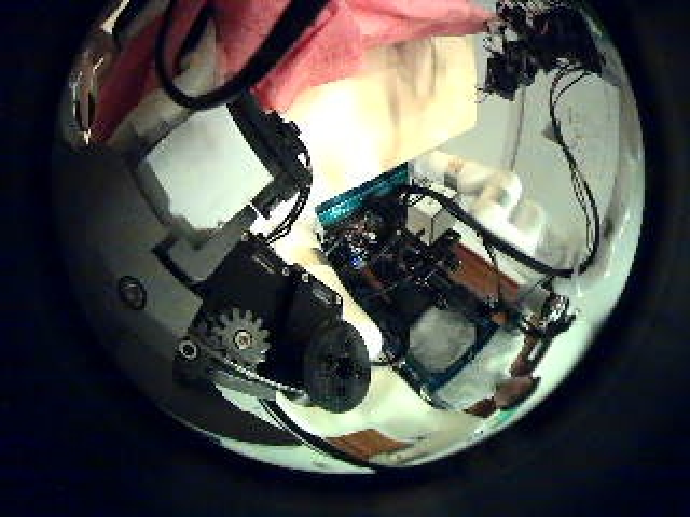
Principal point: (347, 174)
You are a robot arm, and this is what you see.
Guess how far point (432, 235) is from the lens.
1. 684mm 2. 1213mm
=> 2
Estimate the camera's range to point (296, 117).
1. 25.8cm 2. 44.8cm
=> 1
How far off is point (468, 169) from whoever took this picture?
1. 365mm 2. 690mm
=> 1
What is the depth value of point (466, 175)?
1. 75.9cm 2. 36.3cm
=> 2
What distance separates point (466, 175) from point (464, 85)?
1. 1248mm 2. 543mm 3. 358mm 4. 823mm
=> 3
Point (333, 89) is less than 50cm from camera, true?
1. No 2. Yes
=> 2
